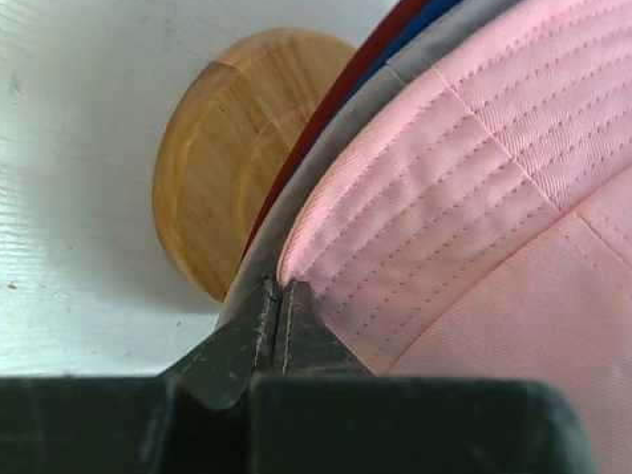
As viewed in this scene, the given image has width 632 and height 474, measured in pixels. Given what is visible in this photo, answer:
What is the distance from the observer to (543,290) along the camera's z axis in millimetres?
158

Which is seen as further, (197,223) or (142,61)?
(197,223)

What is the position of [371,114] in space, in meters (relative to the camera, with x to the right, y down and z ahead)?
(0.015, -0.032, 0.138)

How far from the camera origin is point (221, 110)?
230 millimetres

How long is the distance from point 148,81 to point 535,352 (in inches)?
7.13

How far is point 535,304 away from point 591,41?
0.08 metres

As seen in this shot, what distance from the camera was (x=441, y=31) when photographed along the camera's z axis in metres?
0.14

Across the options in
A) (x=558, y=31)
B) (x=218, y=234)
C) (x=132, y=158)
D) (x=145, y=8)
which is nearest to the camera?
(x=558, y=31)

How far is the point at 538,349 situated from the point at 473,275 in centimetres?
2.9

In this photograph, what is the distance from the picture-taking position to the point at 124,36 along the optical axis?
0.672ft

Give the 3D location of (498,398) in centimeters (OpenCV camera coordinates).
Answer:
(1.2, 1.0, 3.4)

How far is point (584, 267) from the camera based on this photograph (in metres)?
0.16

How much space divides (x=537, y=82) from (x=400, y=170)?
0.05 m

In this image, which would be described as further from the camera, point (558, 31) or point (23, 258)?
point (23, 258)

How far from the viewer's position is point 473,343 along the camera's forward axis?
15.6cm

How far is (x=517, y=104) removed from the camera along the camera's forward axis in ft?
0.49

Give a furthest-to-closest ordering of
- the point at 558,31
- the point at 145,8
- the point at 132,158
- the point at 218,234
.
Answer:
the point at 218,234
the point at 132,158
the point at 145,8
the point at 558,31

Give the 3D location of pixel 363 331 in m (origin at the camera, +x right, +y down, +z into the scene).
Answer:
(0.014, 0.028, 0.154)

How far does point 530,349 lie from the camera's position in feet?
0.51

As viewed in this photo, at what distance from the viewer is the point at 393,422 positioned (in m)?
0.03

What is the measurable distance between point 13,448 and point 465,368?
0.14 m

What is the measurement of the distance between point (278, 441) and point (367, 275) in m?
0.12

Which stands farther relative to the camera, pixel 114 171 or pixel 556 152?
pixel 114 171
